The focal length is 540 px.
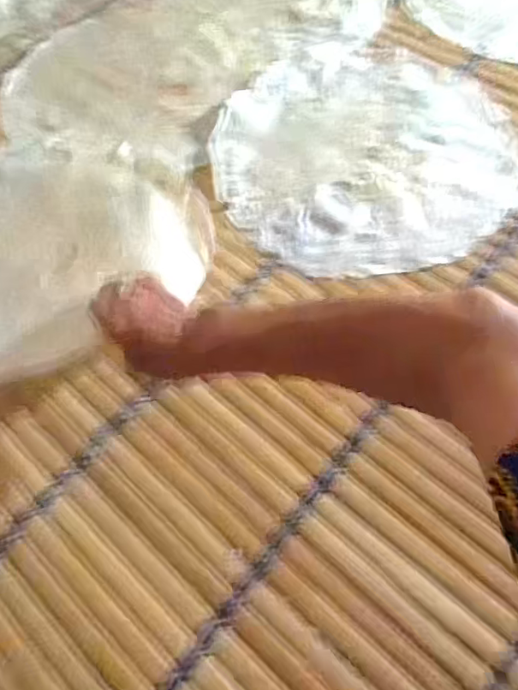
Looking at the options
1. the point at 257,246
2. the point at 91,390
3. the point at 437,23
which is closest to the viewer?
the point at 91,390

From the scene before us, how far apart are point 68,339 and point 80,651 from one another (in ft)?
0.83

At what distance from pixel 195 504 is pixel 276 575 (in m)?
0.09

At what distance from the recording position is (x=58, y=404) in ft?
1.69

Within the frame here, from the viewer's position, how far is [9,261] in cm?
56.7

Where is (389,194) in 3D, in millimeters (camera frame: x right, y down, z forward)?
(144, -169, 597)

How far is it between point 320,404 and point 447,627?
0.19 metres

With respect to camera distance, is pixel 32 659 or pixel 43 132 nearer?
pixel 32 659

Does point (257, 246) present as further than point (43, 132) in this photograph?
No

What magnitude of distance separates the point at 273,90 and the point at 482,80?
0.878 ft

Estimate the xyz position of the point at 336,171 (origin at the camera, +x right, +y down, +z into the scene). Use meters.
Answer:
(0.089, -0.203, 0.618)

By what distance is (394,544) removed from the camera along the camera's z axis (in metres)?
0.45

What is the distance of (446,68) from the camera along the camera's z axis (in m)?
0.69

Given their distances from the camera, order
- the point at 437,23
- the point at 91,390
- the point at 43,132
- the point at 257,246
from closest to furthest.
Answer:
the point at 91,390 → the point at 257,246 → the point at 43,132 → the point at 437,23

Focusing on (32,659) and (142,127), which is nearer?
(32,659)

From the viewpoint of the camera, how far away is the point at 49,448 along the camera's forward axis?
1.626 feet

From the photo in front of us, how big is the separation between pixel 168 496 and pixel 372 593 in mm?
181

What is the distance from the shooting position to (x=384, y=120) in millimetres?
647

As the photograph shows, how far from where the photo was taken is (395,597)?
0.44 metres

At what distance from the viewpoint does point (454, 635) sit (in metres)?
0.42

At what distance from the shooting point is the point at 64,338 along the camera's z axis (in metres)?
0.51

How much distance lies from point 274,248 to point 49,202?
26.1 centimetres

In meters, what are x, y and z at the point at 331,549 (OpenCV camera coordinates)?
(0.058, 0.162, 0.454)
